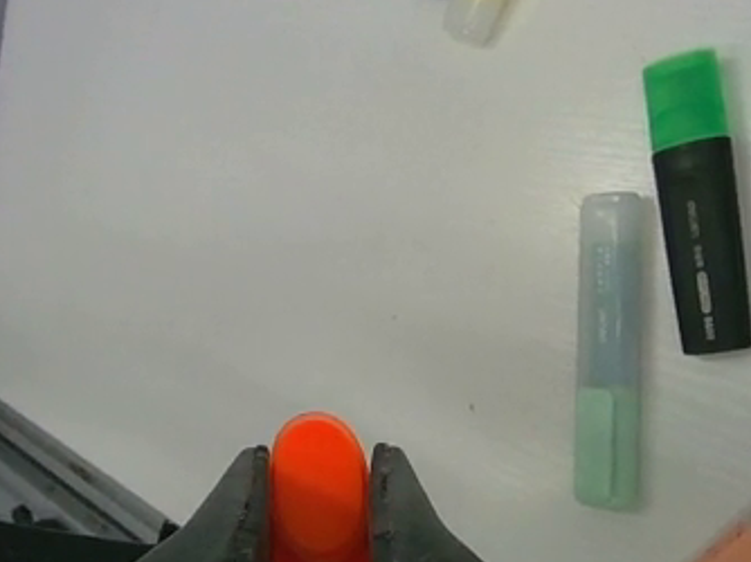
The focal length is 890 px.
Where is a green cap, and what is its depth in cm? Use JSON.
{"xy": [682, 88], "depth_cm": 30.4}
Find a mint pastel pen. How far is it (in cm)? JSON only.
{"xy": [612, 219], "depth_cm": 32.7}
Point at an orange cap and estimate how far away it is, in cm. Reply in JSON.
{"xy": [318, 459], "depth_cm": 13.5}
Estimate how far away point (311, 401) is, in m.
0.45
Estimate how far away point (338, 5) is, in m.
0.44
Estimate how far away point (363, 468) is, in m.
0.14
